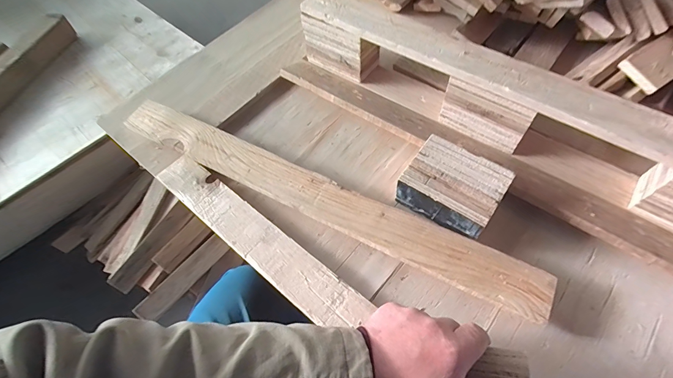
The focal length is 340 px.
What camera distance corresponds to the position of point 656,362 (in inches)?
14.56

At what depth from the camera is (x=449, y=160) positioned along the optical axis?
45.2 cm

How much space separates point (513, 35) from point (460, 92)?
29.1cm

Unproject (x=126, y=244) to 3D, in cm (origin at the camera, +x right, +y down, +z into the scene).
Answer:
(-61.3, 16.2, 100.3)

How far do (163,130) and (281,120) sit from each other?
194 mm

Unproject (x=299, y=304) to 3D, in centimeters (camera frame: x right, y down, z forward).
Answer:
(-4.4, 13.7, 40.9)

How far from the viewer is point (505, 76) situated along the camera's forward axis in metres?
0.443

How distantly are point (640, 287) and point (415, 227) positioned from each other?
0.898 ft

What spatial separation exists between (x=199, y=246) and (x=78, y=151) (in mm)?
535

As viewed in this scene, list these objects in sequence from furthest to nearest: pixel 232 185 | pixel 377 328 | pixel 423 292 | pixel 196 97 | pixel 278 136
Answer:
1. pixel 196 97
2. pixel 278 136
3. pixel 232 185
4. pixel 423 292
5. pixel 377 328

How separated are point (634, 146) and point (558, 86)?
0.109 meters

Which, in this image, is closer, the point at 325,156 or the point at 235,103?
the point at 325,156

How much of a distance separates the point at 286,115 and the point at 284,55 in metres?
0.158

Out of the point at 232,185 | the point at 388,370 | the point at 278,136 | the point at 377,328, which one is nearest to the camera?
the point at 388,370

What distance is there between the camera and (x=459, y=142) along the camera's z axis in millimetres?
521

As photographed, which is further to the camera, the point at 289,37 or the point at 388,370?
the point at 289,37

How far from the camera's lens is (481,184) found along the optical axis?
1.409 feet

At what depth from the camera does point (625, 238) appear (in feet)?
1.365

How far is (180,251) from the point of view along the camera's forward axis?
992mm

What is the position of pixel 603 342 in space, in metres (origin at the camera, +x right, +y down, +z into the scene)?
(0.297, 0.170, 0.382)

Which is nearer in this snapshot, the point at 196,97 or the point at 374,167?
the point at 374,167

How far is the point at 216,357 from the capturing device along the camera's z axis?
0.862ft

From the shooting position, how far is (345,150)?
0.553 m
